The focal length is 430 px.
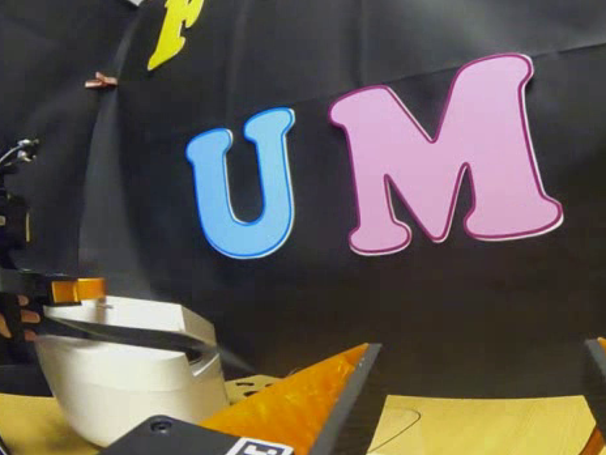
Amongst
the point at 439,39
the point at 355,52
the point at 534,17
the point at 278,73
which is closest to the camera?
the point at 534,17

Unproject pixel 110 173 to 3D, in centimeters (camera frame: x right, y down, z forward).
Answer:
(-62.2, -15.3, 121.0)

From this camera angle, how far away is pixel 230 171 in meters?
0.890

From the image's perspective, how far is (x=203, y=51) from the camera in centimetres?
98.2

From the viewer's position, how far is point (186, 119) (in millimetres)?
984

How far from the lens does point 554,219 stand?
20.56 inches

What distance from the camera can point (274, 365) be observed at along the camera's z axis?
942 mm

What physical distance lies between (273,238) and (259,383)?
41.7 cm

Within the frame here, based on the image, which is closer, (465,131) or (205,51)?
(465,131)

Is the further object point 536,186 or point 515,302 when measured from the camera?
point 515,302

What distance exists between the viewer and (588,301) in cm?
52.1

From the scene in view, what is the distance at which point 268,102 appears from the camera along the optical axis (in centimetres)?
83.1

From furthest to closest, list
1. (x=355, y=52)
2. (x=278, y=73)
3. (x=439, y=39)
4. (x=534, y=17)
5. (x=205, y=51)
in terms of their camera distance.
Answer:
(x=205, y=51) → (x=278, y=73) → (x=355, y=52) → (x=439, y=39) → (x=534, y=17)

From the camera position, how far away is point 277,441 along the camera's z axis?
9.9 cm

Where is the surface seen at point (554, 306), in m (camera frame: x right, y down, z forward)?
(0.374, 0.154, 0.555)

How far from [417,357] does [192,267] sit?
55.9 centimetres

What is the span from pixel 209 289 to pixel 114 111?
741mm

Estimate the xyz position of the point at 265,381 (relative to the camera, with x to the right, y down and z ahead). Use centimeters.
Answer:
(-12.1, 41.6, 96.5)

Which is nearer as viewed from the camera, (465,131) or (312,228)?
(465,131)

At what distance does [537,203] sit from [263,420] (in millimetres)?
558

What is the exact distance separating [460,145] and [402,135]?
10.2 cm

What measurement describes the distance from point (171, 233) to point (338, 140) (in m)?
0.528

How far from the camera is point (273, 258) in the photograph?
33.66 inches
